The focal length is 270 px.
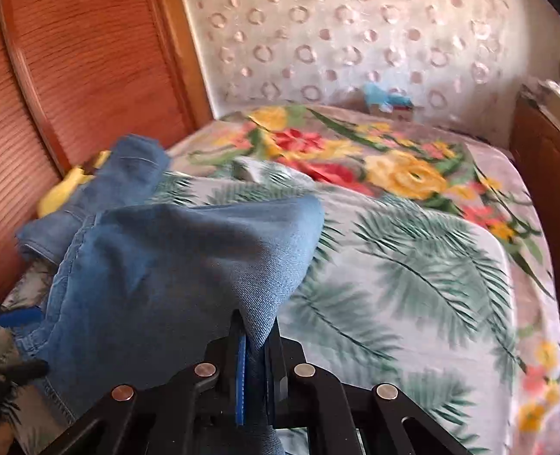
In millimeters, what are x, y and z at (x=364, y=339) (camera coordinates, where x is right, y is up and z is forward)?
(71, -89, 198)

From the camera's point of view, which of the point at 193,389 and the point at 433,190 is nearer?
the point at 193,389

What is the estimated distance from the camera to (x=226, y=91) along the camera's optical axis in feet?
6.494

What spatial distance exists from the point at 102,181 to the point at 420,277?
46.1 cm

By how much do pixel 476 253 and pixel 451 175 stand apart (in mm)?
714

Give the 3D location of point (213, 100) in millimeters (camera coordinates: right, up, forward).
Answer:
(-543, 1106, 2079)

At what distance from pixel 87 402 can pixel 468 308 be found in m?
0.329

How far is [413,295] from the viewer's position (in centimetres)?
22.2

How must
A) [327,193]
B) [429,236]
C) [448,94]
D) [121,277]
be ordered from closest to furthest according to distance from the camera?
[121,277] → [429,236] → [327,193] → [448,94]

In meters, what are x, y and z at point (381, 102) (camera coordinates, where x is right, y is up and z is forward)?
(0.672, 0.821, 1.535)

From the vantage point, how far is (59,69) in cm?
52.7

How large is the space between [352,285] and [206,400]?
194 mm

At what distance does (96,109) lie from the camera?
0.718 m

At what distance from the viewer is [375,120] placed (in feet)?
3.783

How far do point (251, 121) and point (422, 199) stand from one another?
2.581 feet

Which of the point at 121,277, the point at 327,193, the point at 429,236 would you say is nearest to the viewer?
the point at 121,277

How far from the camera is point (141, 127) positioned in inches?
37.06

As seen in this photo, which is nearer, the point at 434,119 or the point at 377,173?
the point at 377,173

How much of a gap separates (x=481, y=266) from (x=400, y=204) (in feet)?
0.430

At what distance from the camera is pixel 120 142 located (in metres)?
0.407

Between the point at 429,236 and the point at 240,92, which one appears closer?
the point at 429,236

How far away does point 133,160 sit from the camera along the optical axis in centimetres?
38.9

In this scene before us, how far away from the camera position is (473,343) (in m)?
0.174
